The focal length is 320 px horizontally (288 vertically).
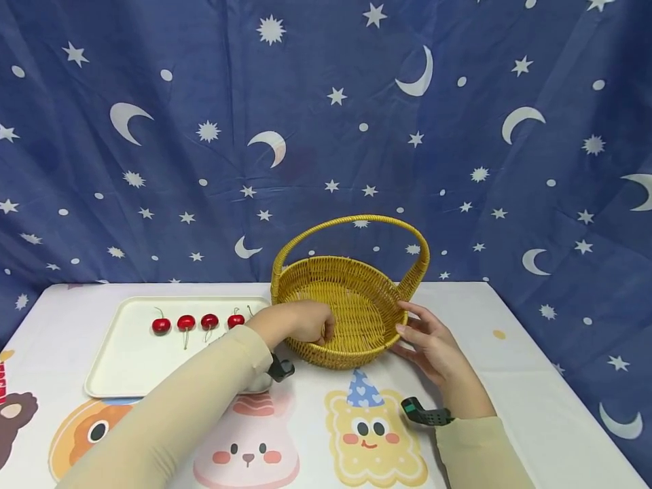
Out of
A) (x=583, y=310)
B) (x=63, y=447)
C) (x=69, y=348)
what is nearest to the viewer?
(x=63, y=447)

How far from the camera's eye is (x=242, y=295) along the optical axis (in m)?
0.660

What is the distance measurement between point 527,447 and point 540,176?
19.17 inches

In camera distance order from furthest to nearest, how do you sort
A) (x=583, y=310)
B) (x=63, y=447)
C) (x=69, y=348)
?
(x=583, y=310), (x=69, y=348), (x=63, y=447)

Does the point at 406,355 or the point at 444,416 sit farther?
the point at 406,355

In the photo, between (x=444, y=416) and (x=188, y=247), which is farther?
(x=188, y=247)

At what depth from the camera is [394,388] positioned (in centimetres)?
57.8

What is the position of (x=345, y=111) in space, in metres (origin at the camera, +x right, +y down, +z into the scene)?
(0.029, -0.222, 0.498)

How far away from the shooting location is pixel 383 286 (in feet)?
2.296

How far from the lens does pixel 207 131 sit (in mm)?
456

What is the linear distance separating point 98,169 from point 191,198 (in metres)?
0.148

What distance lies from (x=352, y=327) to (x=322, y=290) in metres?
0.113

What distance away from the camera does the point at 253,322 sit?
458mm

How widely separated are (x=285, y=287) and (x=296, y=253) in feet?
0.267

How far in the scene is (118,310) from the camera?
573mm

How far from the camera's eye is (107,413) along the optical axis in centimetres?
45.1

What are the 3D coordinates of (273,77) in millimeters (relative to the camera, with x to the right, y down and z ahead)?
(-73, -256, 443)

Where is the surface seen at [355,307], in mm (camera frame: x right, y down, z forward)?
(60, 148, 703)

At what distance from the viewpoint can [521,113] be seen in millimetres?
573

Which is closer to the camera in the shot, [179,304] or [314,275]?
[179,304]

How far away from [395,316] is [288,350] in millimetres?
225

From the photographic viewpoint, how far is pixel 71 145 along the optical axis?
1.439 feet

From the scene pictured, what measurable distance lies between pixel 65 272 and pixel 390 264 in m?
0.686
